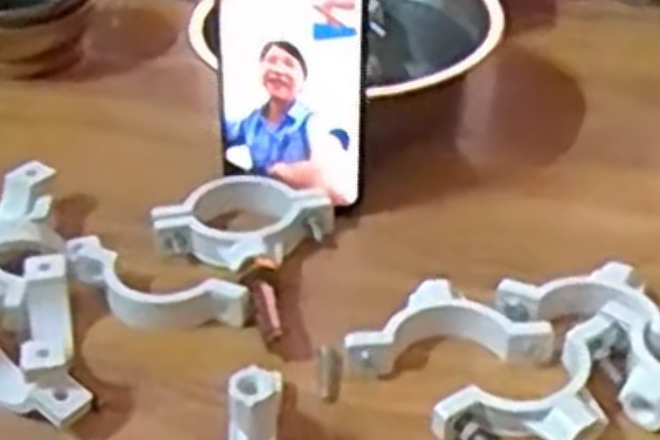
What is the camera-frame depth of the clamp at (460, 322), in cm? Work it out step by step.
Opposite edges: (339, 347), (553, 332)
Actual size across the line of sight ~ 9.6 cm
Size in pixels = sqrt((553 - 339)**2 + (347 - 332)**2) = 215 px
Focal length ~ 1180 px
Depth = focal length * actual size / size in pixels = 1180 * 9.6 / 215 = 52.7 cm
